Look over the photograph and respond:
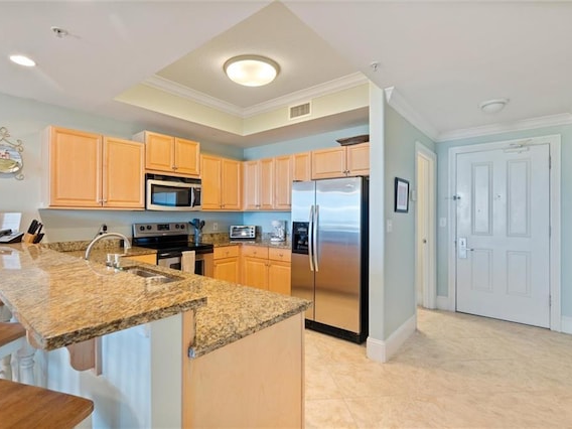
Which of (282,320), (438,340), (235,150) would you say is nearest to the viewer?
(282,320)

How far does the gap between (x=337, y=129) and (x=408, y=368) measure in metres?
2.77

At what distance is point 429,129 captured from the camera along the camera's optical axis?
151 inches

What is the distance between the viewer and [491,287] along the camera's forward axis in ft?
12.6

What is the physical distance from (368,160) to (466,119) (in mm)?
1319

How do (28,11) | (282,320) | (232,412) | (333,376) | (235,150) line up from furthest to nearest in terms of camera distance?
(235,150) → (333,376) → (28,11) → (282,320) → (232,412)

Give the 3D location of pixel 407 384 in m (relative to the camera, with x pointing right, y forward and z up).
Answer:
(0.92, 2.33, -1.29)

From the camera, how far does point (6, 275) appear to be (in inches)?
44.6

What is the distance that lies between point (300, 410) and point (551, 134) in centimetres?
402

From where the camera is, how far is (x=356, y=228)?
9.78ft

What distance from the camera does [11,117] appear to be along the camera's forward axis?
8.94 feet

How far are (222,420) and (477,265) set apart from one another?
395cm

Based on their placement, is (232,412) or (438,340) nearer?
(232,412)

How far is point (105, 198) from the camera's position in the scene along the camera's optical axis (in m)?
3.07

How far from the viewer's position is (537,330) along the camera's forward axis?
3.45 meters

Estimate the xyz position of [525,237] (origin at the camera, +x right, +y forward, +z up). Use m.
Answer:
(2.79, 3.64, -0.26)

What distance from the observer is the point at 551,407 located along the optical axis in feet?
6.86

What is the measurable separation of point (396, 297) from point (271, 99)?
8.67 ft

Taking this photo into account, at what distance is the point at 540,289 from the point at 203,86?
14.5 ft

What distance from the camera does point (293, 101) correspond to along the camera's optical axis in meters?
3.63

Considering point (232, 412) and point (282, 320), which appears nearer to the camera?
point (232, 412)

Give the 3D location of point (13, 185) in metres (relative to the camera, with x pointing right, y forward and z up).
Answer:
(-2.56, 2.76, 0.27)

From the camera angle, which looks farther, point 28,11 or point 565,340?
point 565,340
